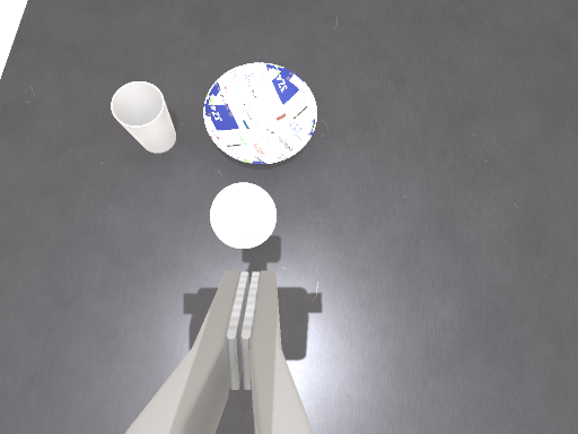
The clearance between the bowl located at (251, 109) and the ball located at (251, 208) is 24 mm.
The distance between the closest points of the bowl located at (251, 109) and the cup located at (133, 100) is 35 mm.
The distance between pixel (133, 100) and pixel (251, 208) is 175 mm.
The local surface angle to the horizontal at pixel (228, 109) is 36 degrees.
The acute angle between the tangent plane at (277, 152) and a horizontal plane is 38 degrees.
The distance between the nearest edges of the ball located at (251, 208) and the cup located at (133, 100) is 88 mm.
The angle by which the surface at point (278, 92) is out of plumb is 53 degrees.
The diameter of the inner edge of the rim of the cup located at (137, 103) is 48 mm.
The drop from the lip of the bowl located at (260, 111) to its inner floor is 30 mm.
